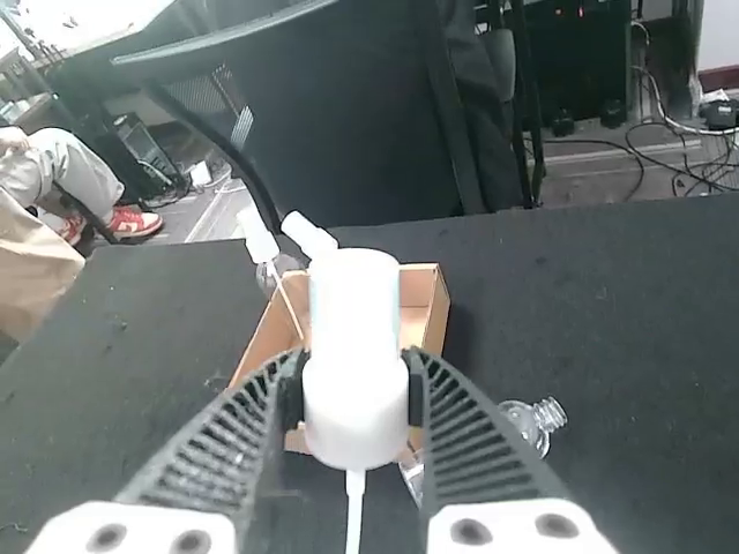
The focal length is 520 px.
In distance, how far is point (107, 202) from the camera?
6.369ft

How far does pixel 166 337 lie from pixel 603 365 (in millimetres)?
427

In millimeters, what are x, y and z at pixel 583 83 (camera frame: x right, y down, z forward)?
(569, -540, 1451)

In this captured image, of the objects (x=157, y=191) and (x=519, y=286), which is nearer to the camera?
(x=519, y=286)

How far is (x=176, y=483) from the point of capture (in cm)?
8.6

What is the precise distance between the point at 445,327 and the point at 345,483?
14.3 centimetres

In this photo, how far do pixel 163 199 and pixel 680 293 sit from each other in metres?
2.11

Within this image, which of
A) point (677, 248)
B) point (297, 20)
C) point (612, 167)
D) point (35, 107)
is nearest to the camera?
point (677, 248)

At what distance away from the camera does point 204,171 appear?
2.14 metres

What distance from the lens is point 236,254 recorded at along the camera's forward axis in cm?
60.7

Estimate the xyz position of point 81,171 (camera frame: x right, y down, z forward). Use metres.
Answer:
(-1.047, -0.375, 1.840)

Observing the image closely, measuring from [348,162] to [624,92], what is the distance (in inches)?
43.21

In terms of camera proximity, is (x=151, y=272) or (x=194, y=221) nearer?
(x=151, y=272)

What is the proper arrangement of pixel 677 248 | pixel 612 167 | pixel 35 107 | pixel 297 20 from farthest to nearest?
pixel 35 107 > pixel 612 167 > pixel 297 20 > pixel 677 248

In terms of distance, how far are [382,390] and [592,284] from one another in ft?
1.11

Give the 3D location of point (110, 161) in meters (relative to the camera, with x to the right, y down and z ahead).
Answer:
(-1.093, -0.476, 2.128)

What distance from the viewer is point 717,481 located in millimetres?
300

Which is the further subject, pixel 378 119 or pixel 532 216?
pixel 378 119

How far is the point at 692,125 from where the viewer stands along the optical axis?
1374 millimetres

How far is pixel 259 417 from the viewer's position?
104 mm

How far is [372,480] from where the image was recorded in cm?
37.1

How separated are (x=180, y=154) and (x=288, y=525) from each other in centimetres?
224.2

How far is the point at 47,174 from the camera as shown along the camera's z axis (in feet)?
5.71
